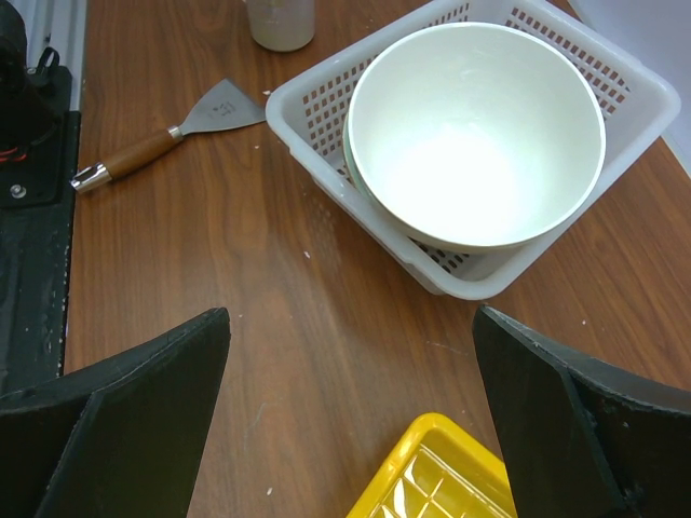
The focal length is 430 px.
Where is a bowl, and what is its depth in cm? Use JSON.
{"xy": [473, 135], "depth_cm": 36.4}
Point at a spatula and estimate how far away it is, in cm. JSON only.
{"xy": [224, 108], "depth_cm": 50.2}
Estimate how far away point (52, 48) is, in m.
0.502
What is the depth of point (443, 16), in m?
0.466
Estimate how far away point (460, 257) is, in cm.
43.2
